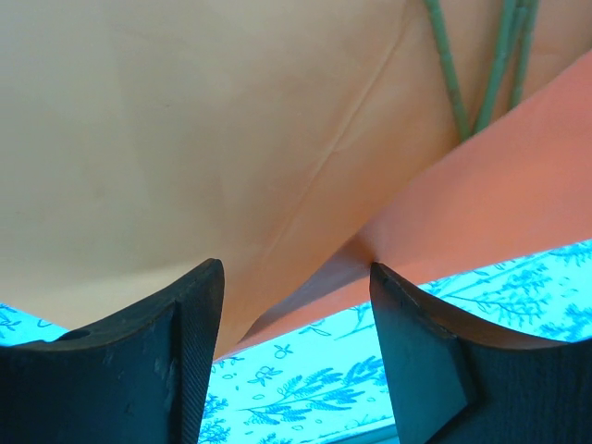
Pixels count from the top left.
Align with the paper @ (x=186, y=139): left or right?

left

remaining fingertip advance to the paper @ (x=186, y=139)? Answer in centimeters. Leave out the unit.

4.0

